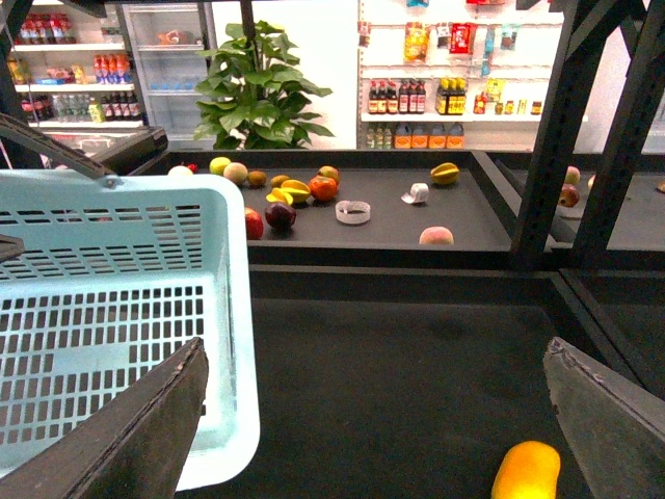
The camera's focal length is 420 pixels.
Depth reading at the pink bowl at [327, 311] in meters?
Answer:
Not in view.
